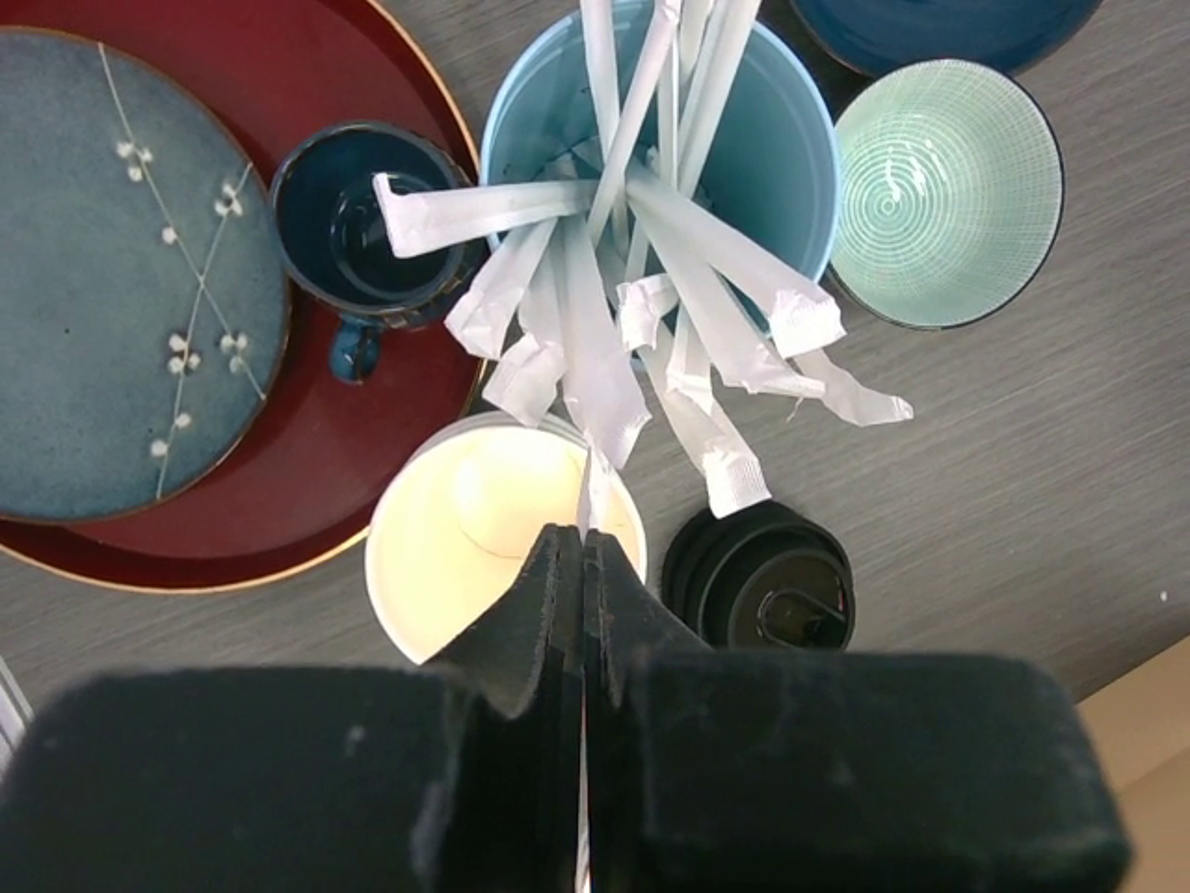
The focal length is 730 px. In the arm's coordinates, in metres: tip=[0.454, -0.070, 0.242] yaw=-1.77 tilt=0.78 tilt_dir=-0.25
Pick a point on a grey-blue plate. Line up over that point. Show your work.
Grey-blue plate: at (145, 302)
Spot straight below the gripper: (570, 484)
Offset right in the picture ≈ -0.193 m
Offset up in the picture ≈ 0.070 m
Picture right, in the arm's axes = (cos(yaw), sin(yaw)) = (cos(-1.77), sin(-1.77)) = (-0.198, -0.980)
Picture up, in the arm's axes = (-sin(yaw), cos(yaw)) = (0.980, -0.198)
Move = offset right × picture right + offset up × picture up = -0.193 × (-0.198, -0.980) + 0.070 × (0.980, -0.198) = (0.107, 0.175) m
Goal = tip + move = (0.454, -0.070) + (0.107, 0.175) = (0.561, 0.105) m
Distance to move = √(0.107² + 0.175²) = 0.205 m
Lined up before moving (within 0.02 m)? 0.205 ≥ 0.02, so no
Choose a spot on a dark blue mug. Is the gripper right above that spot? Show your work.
Dark blue mug: at (337, 252)
Spot straight below the gripper: (570, 484)
Offset right in the picture ≈ -0.103 m
Offset up in the picture ≈ 0.092 m
Picture right, in the arm's axes = (cos(yaw), sin(yaw)) = (cos(-1.77), sin(-1.77)) = (-0.198, -0.980)
Picture up, in the arm's axes = (-sin(yaw), cos(yaw)) = (0.980, -0.198)
Move = offset right × picture right + offset up × picture up = -0.103 × (-0.198, -0.980) + 0.092 × (0.980, -0.198) = (0.111, 0.083) m
Goal = tip + move = (0.454, -0.070) + (0.111, 0.083) = (0.565, 0.013) m
Distance to move = √(0.111² + 0.083²) = 0.139 m
Lined up (within 0.02 m)? 0.139 ≥ 0.02, so no
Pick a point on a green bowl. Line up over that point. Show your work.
Green bowl: at (952, 159)
Spot straight below the gripper: (570, 484)
Offset right in the picture ≈ 0.179 m
Offset up in the picture ≈ 0.134 m
Picture right, in the arm's axes = (cos(yaw), sin(yaw)) = (cos(-1.77), sin(-1.77)) = (-0.198, -0.980)
Picture up, in the arm's axes = (-sin(yaw), cos(yaw)) = (0.980, -0.198)
Move = offset right × picture right + offset up × picture up = 0.179 × (-0.198, -0.980) + 0.134 × (0.980, -0.198) = (0.096, -0.202) m
Goal = tip + move = (0.454, -0.070) + (0.096, -0.202) = (0.550, -0.272) m
Distance to move = √(0.096² + (-0.202)²) = 0.224 m
Lined up before moving (within 0.02 m)? 0.224 ≥ 0.02, so no
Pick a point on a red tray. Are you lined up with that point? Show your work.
Red tray: at (283, 69)
Spot straight below the gripper: (570, 484)
Offset right in the picture ≈ -0.130 m
Offset up in the picture ≈ 0.178 m
Picture right, in the arm's axes = (cos(yaw), sin(yaw)) = (cos(-1.77), sin(-1.77)) = (-0.198, -0.980)
Picture up, in the arm's axes = (-sin(yaw), cos(yaw)) = (0.980, -0.198)
Move = offset right × picture right + offset up × picture up = -0.130 × (-0.198, -0.980) + 0.178 × (0.980, -0.198) = (0.200, 0.092) m
Goal = tip + move = (0.454, -0.070) + (0.200, 0.092) = (0.654, 0.022) m
Distance to move = √(0.200² + 0.092²) = 0.220 m
Lined up (within 0.02 m)? 0.220 ≥ 0.02, so no
